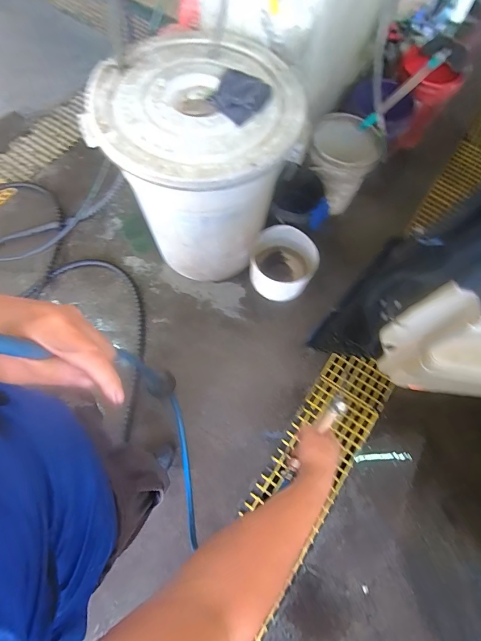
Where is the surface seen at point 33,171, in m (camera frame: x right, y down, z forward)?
(-1.179, -0.849, 1.953)

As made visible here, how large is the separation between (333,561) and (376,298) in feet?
3.41

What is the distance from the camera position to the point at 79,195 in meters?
1.75

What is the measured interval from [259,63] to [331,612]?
71.36 inches

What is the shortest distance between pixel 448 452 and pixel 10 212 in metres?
2.57

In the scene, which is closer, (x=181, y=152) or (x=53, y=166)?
(x=181, y=152)

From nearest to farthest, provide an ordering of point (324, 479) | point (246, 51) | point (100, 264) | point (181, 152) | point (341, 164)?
point (324, 479), point (181, 152), point (246, 51), point (341, 164), point (100, 264)

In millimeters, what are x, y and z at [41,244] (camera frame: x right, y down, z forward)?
(-968, -368, 1662)

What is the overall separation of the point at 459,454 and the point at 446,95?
1.77 metres

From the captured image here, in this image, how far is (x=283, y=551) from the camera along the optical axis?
393mm

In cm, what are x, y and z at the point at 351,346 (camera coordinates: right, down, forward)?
(35.7, 8.3, 109.6)

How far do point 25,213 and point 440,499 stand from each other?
8.272ft

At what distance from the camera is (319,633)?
44.08 inches

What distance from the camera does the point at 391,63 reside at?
1817 mm

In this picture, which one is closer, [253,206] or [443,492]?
[253,206]

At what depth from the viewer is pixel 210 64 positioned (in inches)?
42.63

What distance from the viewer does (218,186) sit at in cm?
92.2

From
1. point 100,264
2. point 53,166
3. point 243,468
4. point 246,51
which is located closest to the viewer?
point 246,51

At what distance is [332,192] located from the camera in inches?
65.96

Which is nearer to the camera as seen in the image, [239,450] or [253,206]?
[253,206]

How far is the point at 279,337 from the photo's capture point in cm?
153.3

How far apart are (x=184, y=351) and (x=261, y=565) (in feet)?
4.01

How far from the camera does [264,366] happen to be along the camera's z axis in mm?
1527
